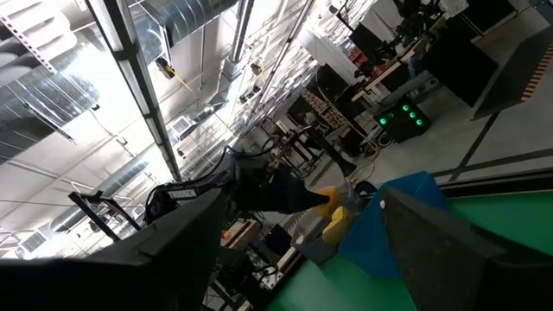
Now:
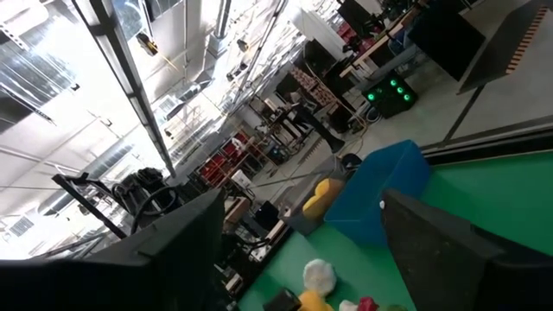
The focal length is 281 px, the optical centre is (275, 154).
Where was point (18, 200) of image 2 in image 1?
[33, 216]
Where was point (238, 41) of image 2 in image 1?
[252, 65]
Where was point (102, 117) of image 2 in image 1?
[118, 136]
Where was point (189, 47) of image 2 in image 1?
[205, 70]
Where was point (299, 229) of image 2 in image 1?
[312, 257]
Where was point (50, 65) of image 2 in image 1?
[75, 87]
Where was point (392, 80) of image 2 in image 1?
[404, 105]
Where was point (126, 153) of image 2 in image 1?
[139, 171]
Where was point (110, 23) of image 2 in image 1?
[132, 49]
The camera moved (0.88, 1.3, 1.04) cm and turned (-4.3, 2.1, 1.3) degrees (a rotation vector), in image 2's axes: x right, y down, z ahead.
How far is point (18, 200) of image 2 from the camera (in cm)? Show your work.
Match in image 1: (33, 216)
Lens distortion: small
Without the rotation = (33, 216) rotated by (4.3, -2.1, -1.3) degrees = (20, 202)
Shift in x = 20 - 18 = 2 px, too small to triangulate
Estimated depth ≈ 361.3 cm
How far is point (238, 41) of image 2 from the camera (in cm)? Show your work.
Match in image 1: (252, 65)
Lens distortion: small
Without the rotation = (252, 65) rotated by (4.3, -2.1, -1.3) degrees = (238, 41)
Shift in x = 238 - 238 = 0 px, too small to triangulate
Estimated depth ≈ 478.7 cm
